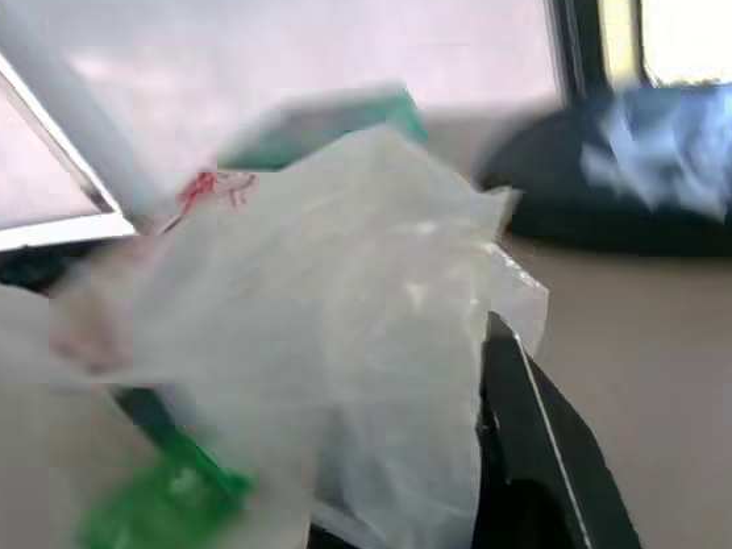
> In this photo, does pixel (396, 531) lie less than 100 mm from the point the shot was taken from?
yes
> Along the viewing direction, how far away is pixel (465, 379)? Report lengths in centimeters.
6.6 cm
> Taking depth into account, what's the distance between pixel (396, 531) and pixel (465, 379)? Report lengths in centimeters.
2.0 cm
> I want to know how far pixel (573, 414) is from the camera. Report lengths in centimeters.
6.6 cm
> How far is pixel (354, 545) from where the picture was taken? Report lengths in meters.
0.056 m
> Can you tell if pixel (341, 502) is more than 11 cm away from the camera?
no
